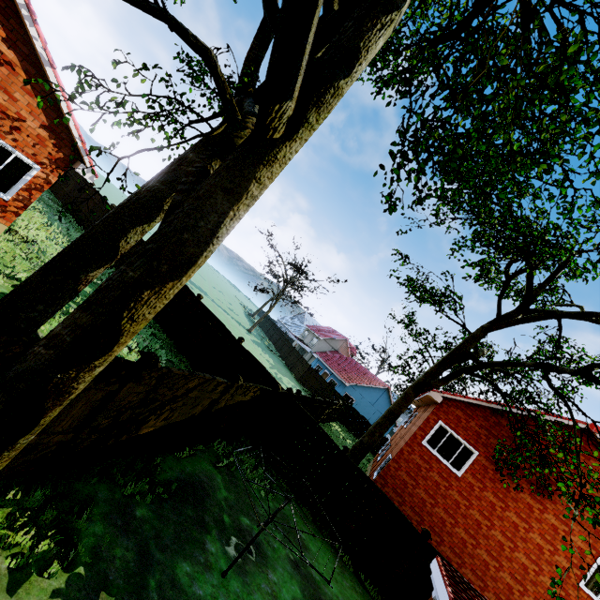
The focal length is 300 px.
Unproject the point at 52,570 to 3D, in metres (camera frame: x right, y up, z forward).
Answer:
(-3.19, -3.50, 3.88)

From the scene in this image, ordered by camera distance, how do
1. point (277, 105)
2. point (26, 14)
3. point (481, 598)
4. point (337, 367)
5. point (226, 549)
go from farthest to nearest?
point (337, 367) > point (26, 14) > point (226, 549) > point (481, 598) > point (277, 105)

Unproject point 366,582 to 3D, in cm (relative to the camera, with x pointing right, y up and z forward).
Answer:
(207, -883, 938)

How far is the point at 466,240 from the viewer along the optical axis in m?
14.0

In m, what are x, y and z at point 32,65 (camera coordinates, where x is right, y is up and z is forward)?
(-6.98, 6.13, 7.83)

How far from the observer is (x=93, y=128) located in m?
4.62

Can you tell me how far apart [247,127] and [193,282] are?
129 ft

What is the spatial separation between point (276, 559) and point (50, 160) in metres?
12.9

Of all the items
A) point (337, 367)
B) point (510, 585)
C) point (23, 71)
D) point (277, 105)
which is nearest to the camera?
point (277, 105)

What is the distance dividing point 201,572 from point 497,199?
864cm

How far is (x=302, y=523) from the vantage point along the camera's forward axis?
962cm

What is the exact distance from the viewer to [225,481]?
839 centimetres

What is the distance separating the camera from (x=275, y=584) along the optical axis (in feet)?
21.7

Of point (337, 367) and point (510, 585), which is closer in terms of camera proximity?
point (510, 585)

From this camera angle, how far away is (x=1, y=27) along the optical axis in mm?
7137

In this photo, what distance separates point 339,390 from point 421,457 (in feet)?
75.0

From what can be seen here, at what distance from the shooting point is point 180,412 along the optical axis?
6.79 m

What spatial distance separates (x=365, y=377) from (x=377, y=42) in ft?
131

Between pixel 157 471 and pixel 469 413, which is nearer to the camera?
pixel 157 471

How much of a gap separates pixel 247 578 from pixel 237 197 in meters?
7.67

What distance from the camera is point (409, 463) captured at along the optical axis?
1440 centimetres

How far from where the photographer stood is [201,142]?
6.97 metres
